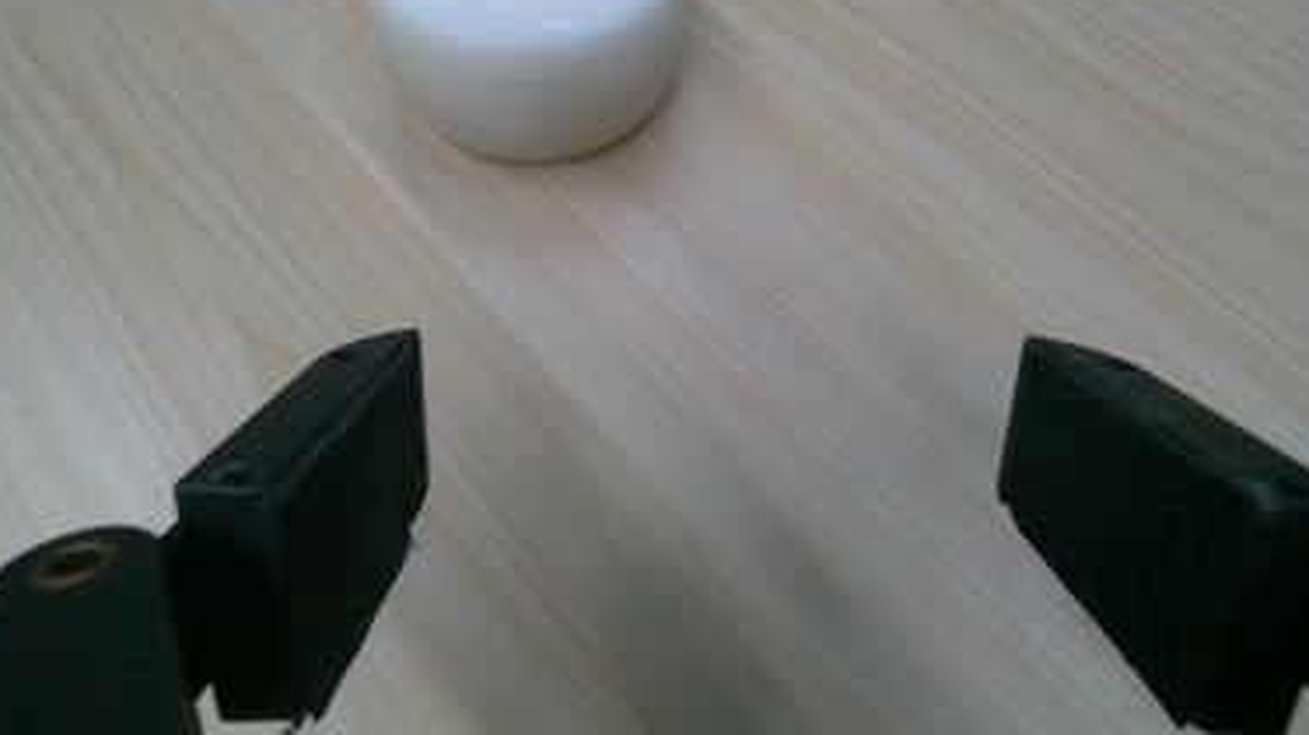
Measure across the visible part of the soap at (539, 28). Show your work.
True span ≈ 5.9 cm
Edges: (379, 28), (684, 28)
Apparent span = 684 - 379 = 305 px
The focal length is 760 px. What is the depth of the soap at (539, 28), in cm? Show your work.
Depth = focal length · true span / apparent span = 760 · 5.9 / 305 = 14.7 cm
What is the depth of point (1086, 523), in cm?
8.1
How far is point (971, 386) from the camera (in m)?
0.150
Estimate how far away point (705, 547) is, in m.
0.136
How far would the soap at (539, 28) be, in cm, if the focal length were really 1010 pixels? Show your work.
Depth = focal length · true span / apparent span = 1010 · 5.9 / 305 = 19.5 cm
